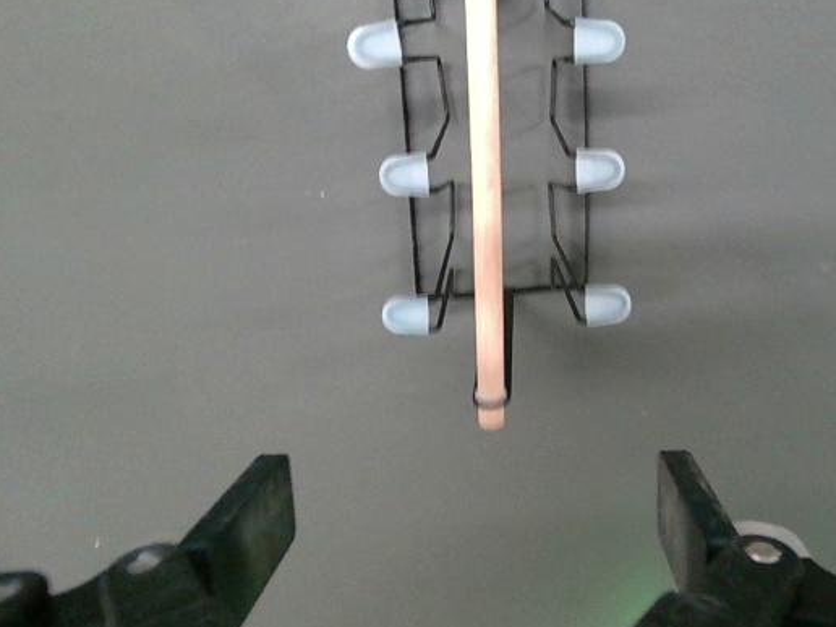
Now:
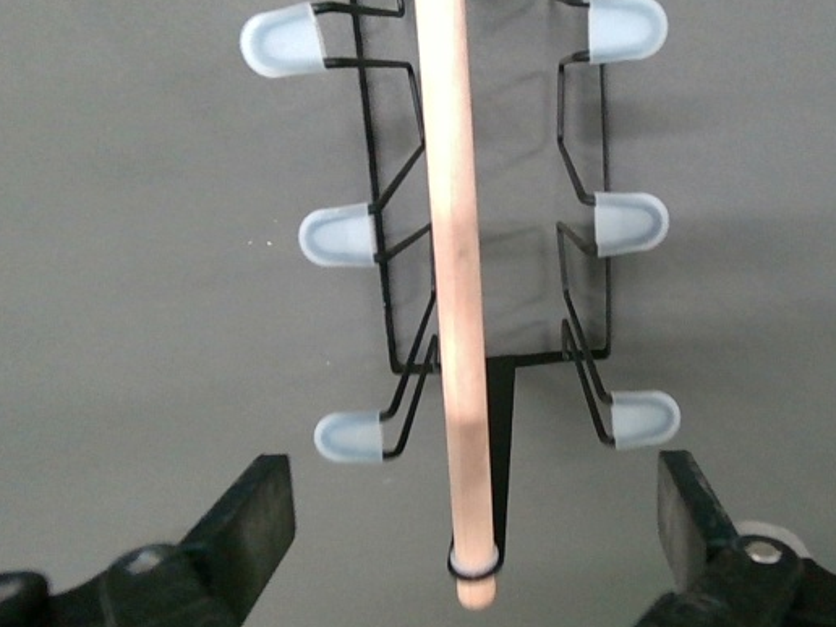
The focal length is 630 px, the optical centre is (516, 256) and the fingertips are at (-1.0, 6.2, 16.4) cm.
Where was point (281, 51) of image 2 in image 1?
[374, 51]
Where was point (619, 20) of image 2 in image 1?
[595, 36]
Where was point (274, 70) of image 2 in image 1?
[368, 64]
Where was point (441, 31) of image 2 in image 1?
[483, 64]
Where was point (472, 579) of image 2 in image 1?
[489, 407]
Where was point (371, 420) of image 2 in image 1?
[422, 302]
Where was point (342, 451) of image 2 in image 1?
[401, 324]
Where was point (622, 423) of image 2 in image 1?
[592, 308]
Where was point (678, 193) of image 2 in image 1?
[640, 161]
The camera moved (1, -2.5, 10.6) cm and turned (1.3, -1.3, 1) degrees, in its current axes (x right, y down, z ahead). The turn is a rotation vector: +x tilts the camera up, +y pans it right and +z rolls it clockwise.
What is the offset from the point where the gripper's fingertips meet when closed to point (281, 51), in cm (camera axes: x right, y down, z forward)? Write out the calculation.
In image 1: (374, 51)
Lens distortion: small
Without the rotation = (374, 51) rotated by (-1.3, 1.3, -1) degrees = (387, 70)
Parallax in x = 387 - 281 = 106 px
Pixels from centre = 387 - 516 = -129 px
Depth = (focal length × move right - pixels from centre × move ahead) / parallax = (630 × 1 - (-129) × 10.6) / 106 = (630 - (-1367.4)) / 106 = 1997.4 / 106 = 18.8 cm
Right of the camera = (x - centre x) × depth / focal length = (281 - 516) × 18.8 / 630 = -7.0 cm
Down from the camera = (y - centre y) × depth / focal length = (51 - 256) × 18.8 / 630 = -6.1 cm
From the fingertips = (right, down, depth) - fingertips = (-7.0, -6.1, 18.8) - (-1.0, 6.2, 16.4) = (-6.0, -12.3, 2.4) cm
If I closed now, would that point be between the fingertips? no
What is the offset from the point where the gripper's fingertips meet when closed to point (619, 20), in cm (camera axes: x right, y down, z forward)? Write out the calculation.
In image 1: (595, 36)
Lens distortion: small
Without the rotation = (595, 36) rotated by (-1.3, 1.3, -1) degrees = (605, 50)
Parallax in y = 50 - 20 = 30 px
Pixels from centre = 50 - 256 = -206 px
Depth = (focal length × move down - pixels from centre × move ahead) / parallax = (630 × (-2.5) - (-206) × 10.6) / 30 = (-1575 - (-2183.6)) / 30 = 608.6 / 30 = 20.3 cm
Right of the camera = (x - centre x) × depth / focal length = (619 - 516) × 20.3 / 630 = 3.3 cm
Down from the camera = (y - centre y) × depth / focal length = (20 - 256) × 20.3 / 630 = -7.6 cm
From the fingertips = (right, down, depth) - fingertips = (3.3, -7.6, 20.3) - (-1.0, 6.2, 16.4) = (4.3, -13.8, 3.9) cm
If I closed now, would that point be between the fingertips? no
